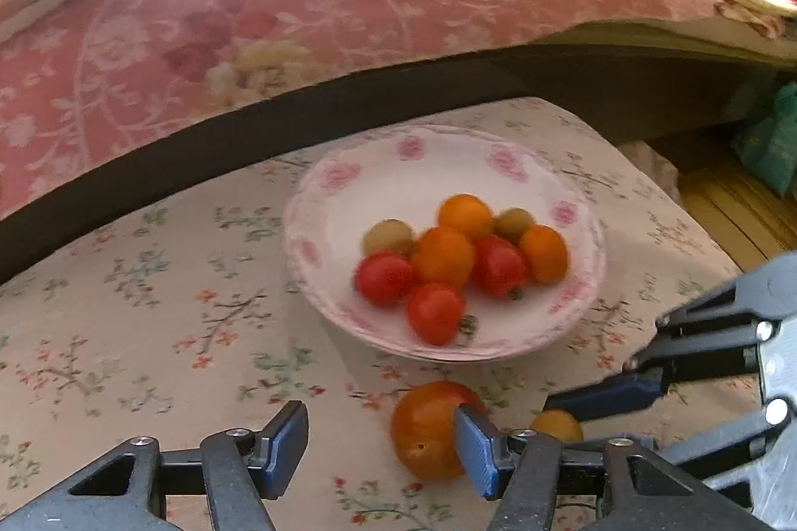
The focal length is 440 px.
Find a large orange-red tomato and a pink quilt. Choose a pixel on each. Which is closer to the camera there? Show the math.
Large orange-red tomato: at (424, 432), depth ~ 17.2 cm
Pink quilt: at (208, 41), depth ~ 23.6 cm
Depths: 17.2 < 23.6
Closer to the camera: large orange-red tomato
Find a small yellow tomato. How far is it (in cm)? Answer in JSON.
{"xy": [560, 424], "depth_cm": 17.8}
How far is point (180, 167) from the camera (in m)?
0.285
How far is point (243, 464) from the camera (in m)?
0.089
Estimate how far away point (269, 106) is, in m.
0.286
